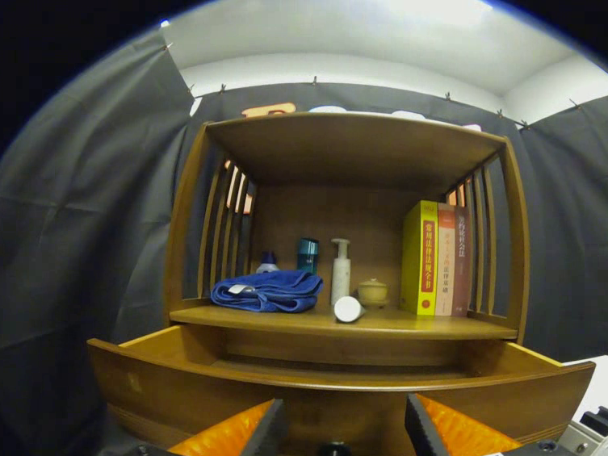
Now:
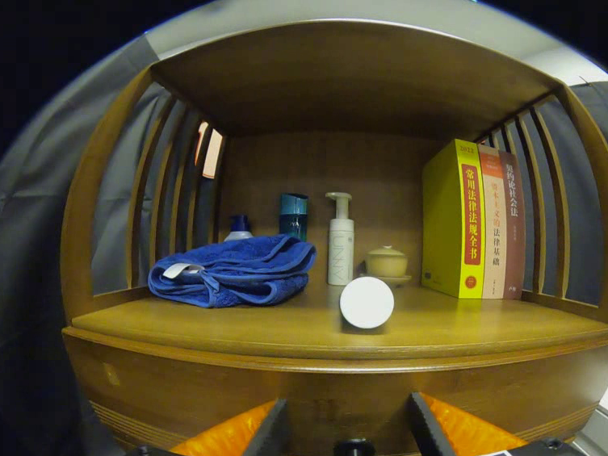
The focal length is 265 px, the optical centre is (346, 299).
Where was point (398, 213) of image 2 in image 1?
[384, 252]
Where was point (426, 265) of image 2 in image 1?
[402, 291]
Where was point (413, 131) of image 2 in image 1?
[397, 188]
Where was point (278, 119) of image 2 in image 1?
[295, 175]
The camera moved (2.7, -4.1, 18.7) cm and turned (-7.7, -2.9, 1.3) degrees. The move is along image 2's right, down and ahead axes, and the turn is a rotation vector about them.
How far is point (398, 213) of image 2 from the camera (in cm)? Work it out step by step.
In image 1: (384, 252)
Lens distortion: too large to triangulate
Estimated depth: about 54.8 cm
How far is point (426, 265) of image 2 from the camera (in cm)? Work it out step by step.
In image 1: (402, 291)
Lens distortion: too large to triangulate
Estimated depth: about 52.2 cm
